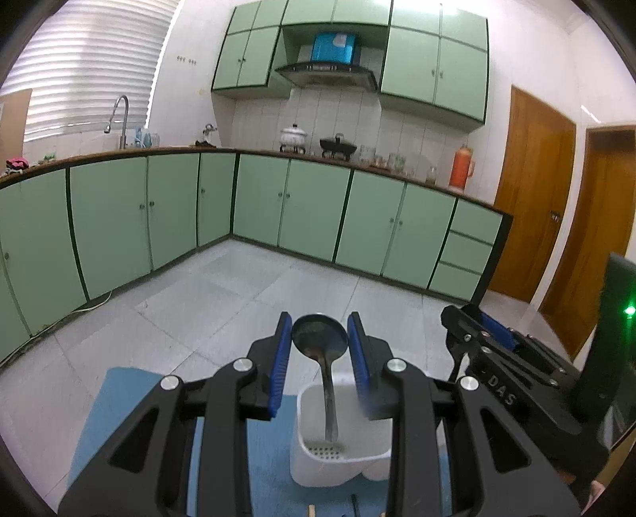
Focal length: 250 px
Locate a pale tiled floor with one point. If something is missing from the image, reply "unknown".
239,294

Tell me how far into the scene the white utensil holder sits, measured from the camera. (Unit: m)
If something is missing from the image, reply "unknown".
0.13 m

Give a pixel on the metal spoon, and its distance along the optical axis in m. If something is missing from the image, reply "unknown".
320,338, 0.12 m

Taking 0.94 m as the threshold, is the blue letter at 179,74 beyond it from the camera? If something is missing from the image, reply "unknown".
unknown

